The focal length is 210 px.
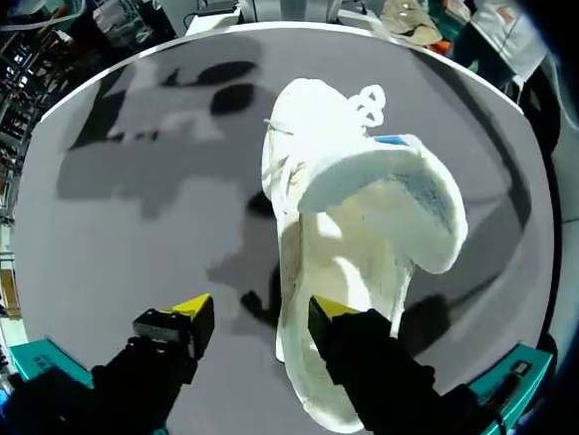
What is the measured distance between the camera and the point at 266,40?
0.243m

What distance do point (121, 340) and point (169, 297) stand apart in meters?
0.125

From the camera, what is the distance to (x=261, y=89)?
0.742 feet

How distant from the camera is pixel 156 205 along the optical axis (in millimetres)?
205

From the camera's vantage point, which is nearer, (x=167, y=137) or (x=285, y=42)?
(x=167, y=137)

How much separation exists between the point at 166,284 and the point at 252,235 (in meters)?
0.112

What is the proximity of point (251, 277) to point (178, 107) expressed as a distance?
232 millimetres

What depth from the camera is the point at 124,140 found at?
0.216 meters

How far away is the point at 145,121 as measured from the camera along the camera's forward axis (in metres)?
0.220

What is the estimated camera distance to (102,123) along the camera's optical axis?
0.222 meters

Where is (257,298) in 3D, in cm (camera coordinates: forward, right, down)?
(19.5, -3.0, 8.0)

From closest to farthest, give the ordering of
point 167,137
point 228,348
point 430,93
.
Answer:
1. point 228,348
2. point 167,137
3. point 430,93

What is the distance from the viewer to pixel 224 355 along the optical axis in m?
0.185

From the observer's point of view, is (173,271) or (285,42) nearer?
(173,271)

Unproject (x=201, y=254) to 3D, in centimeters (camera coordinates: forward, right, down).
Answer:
(19.9, -8.9, 3.8)

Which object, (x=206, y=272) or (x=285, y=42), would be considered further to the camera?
(x=285, y=42)

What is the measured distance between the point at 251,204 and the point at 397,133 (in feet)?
0.639

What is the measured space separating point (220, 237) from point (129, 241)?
12.3 centimetres

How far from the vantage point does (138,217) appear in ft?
0.663

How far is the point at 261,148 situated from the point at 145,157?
0.489 feet

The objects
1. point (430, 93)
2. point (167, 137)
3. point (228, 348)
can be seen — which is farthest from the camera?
point (430, 93)

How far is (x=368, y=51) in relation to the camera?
246 millimetres

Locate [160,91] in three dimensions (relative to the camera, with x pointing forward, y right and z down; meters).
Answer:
(0.227, -0.184, -0.189)
